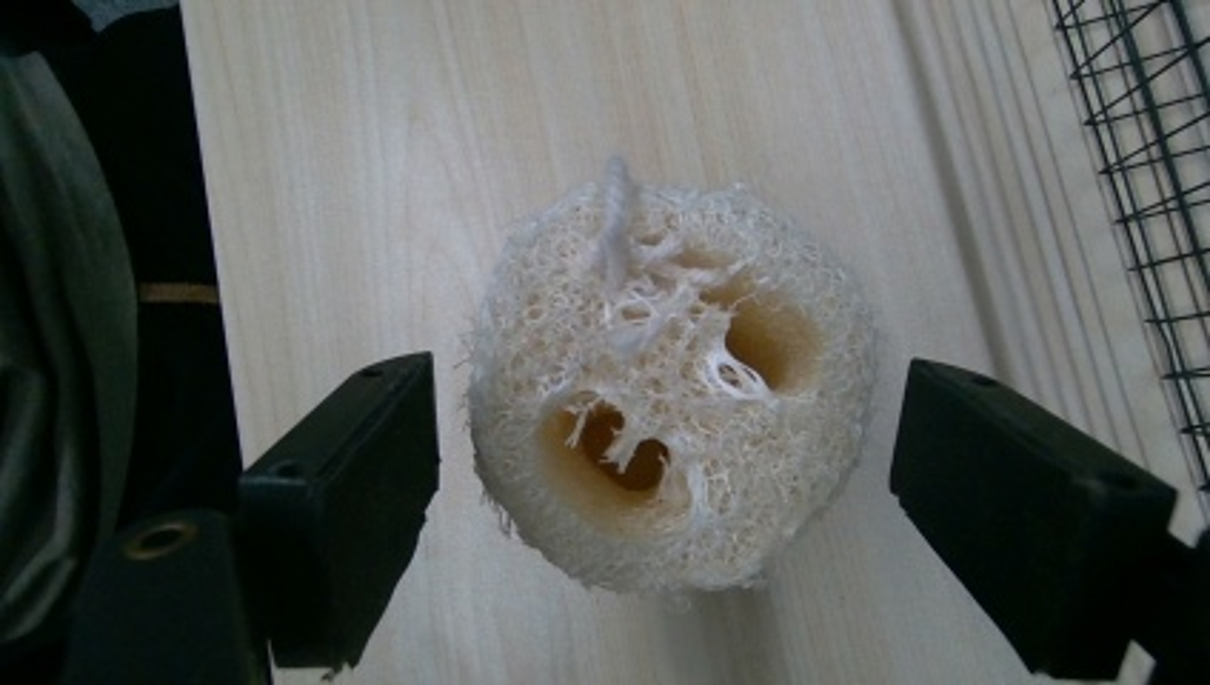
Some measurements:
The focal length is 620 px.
**Question:** For this image, determine the depth of the pale loofah sponge. I need it in inches.
**Answer:** About 3.5 inches from the camera.

**Question:** Does the pale loofah sponge surpass 1 inch in width? Yes or no?
**Answer:** Yes.

